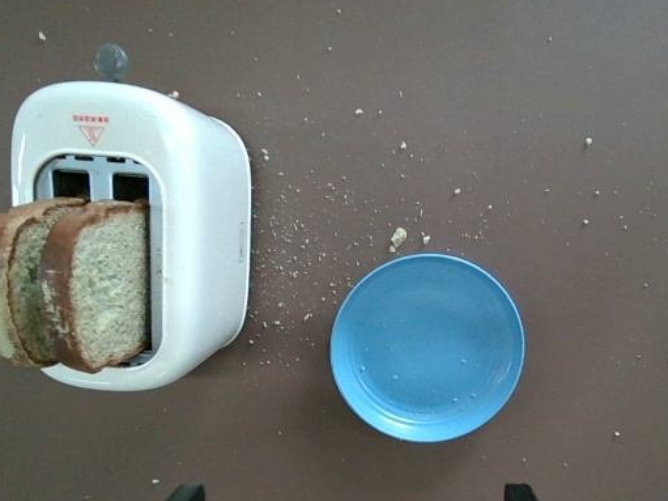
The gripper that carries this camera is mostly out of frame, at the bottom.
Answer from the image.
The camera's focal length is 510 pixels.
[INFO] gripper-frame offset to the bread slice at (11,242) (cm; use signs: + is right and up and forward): [-21, +9, +13]
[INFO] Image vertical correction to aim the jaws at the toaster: up
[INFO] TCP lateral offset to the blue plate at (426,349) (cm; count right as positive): +5
